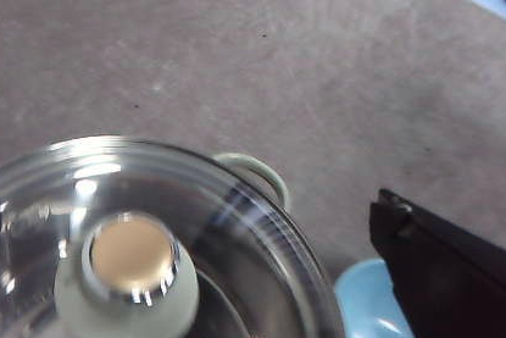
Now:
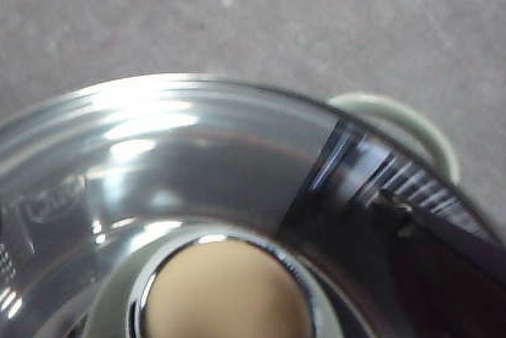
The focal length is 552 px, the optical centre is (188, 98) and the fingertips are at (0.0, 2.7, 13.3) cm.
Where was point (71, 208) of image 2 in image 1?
[38, 225]
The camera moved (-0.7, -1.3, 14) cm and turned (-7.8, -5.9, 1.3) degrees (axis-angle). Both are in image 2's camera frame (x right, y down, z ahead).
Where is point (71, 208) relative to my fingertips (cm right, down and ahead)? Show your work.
Same point in image 1: (38, 225)
Lens distortion: small
Without the rotation = (38, 225) rotated by (7.8, 5.9, -1.3) degrees = (102, 148)
Shift in y = 148 - 208 = -60 px
Pixels from centre = 148 - 98 = 50 px
Depth = (focal length * move down - pixels from centre * move ahead) / shift = (552 * (-1.3) - 50 * 14) / (-60) = (-717.6 - 700) / (-60) = -1417.6 / (-60) = 23.6 cm
Right of the camera = (x - centre x) * depth / focal length = (71 - 188) * 23.6 / 552 = -5.0 cm
Down from the camera = (y - centre y) * depth / focal length = (208 - 98) * 23.6 / 552 = 4.7 cm
Offset = (right, down, depth) - fingertips = (-5.0, 4.7, 23.6) - (0.0, 2.7, 13.3) = (-5.0, 2.0, 10.3) cm
Is that point where the fingertips would close? no
